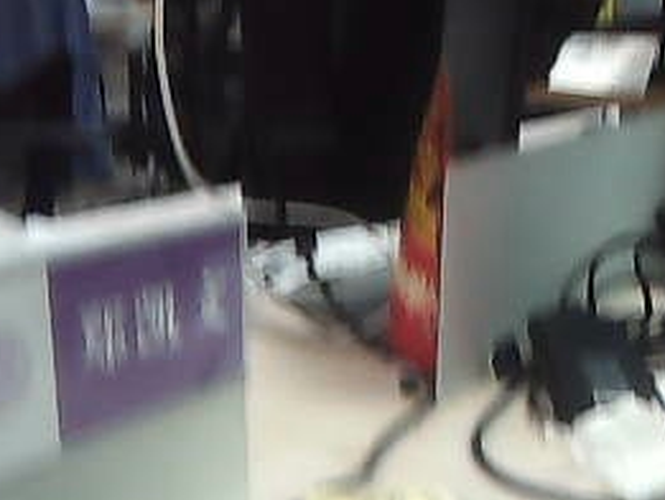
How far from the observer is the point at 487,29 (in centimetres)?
91.9

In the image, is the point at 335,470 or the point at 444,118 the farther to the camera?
the point at 444,118

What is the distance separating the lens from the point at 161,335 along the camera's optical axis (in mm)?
534

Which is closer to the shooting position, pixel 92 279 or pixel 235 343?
pixel 92 279

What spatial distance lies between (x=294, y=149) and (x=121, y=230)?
414mm

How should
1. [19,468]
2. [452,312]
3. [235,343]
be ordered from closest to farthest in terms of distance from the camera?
[19,468] → [235,343] → [452,312]

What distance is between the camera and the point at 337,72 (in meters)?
0.911

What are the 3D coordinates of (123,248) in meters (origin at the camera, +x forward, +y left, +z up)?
(0.507, 0.089, 0.000)

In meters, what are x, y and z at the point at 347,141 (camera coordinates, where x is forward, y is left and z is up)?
(0.925, -0.013, 0.085)

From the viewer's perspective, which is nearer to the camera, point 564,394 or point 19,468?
point 19,468

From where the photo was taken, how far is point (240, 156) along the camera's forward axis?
92.1cm

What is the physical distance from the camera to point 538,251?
0.858 m

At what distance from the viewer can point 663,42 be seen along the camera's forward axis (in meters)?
1.131

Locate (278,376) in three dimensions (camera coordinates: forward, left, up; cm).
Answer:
(83.8, 3.9, -9.1)

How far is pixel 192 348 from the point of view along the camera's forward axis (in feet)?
1.819

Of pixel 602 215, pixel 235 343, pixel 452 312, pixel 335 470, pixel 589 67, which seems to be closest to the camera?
pixel 235 343

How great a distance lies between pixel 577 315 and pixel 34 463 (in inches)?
19.40

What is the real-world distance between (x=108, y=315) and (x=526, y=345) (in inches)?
17.12

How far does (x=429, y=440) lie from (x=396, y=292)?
0.531ft

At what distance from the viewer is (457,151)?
3.030 feet

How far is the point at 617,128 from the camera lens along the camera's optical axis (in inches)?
36.89

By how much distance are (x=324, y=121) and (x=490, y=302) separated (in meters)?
0.204

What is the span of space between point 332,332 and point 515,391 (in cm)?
18.5
